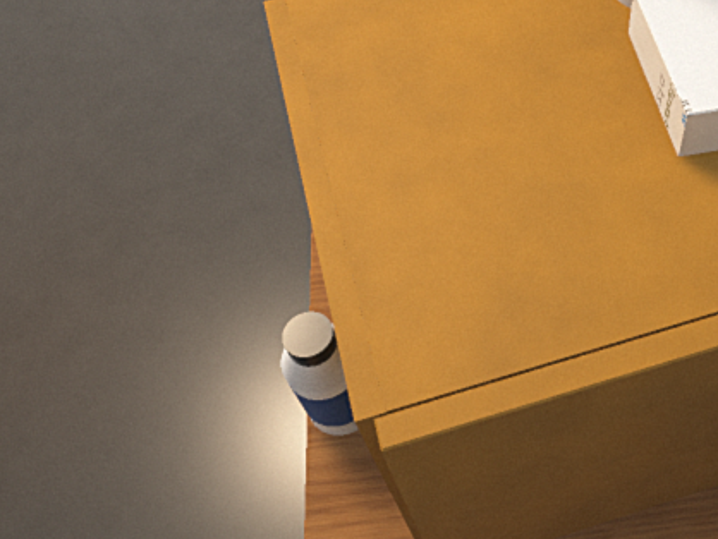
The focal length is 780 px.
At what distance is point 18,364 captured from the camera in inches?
54.19

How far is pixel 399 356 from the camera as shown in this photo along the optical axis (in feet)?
1.05

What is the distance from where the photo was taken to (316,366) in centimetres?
47.3

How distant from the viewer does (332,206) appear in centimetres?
36.8

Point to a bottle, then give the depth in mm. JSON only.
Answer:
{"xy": [316, 373], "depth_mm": 475}

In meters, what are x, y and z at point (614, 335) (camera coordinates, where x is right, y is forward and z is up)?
(0.102, 0.305, -0.027)

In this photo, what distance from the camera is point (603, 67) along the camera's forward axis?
386mm

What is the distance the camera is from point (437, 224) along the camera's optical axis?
1.155 ft

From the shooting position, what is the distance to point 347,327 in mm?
331

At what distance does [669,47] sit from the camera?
346 millimetres
